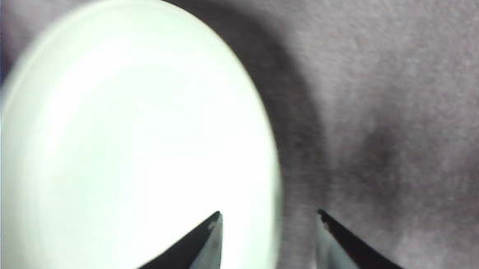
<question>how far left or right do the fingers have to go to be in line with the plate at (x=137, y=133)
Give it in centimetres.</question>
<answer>Close to 7 cm to the left.</answer>
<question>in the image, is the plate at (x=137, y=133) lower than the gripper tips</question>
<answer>No.</answer>
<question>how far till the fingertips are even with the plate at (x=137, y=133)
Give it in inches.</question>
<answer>3 in ahead.</answer>
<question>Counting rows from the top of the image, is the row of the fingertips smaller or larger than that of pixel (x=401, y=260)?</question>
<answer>The row number is smaller for the fingertips.</answer>
